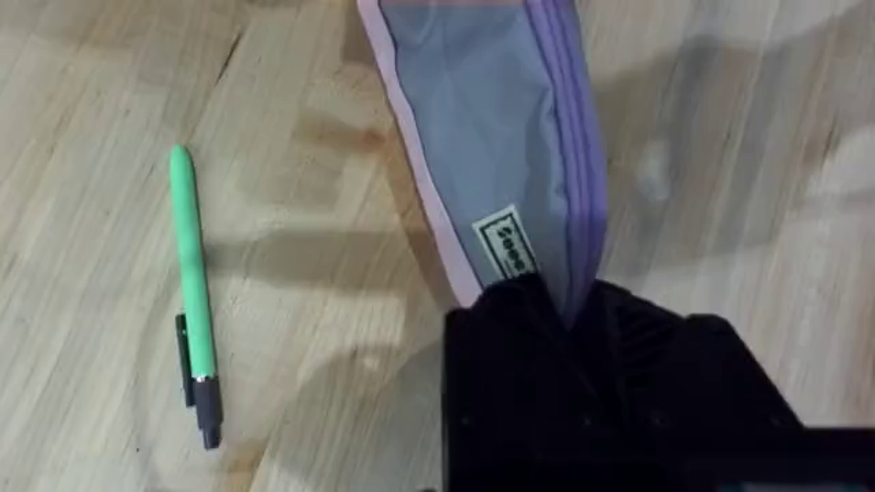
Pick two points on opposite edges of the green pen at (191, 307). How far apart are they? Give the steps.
True size ~ 14.4 cm
Edges: (173, 150), (208, 448)
Size in the image = sqrt((208 - 173)**2 + (448 - 150)**2) = 300 px
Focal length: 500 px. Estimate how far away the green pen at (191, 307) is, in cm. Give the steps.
Depth = focal length * true size / size in the image = 500 * 14.4 / 300 = 24.0 cm
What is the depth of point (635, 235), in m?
0.276
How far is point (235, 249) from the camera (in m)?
0.248
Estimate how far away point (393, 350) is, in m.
0.253
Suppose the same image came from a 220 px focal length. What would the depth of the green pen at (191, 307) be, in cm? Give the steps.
Depth = focal length * true size / size in the image = 220 * 14.4 / 300 = 10.6 cm
